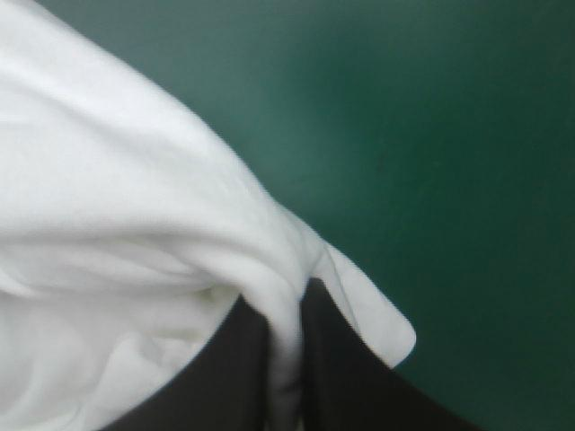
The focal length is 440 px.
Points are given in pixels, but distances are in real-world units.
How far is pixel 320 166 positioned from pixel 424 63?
57 mm

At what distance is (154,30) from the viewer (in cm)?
15.3

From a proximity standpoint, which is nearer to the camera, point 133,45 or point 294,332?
point 294,332

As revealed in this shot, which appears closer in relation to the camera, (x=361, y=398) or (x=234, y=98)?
(x=361, y=398)

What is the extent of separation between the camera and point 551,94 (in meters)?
0.184

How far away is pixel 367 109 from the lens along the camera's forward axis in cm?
17.2

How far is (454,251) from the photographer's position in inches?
7.35

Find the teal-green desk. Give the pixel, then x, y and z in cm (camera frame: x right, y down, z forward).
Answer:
(432, 134), at (5.9, -2.4, 17.7)

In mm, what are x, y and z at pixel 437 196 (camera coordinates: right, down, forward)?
(63, 1, 181)

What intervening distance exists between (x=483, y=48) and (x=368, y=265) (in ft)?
0.319

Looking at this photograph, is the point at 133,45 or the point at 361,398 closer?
the point at 361,398

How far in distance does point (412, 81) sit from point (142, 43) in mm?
101

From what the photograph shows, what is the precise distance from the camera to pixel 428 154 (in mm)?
178

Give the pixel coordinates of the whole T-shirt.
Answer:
[118, 206]

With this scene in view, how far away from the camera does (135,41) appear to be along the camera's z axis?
0.152m

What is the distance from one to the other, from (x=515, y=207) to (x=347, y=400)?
0.499 ft

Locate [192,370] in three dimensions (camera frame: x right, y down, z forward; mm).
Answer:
(-15, 30, 75)

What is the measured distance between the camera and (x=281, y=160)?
0.551 feet

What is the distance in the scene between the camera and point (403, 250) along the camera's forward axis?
7.19 inches
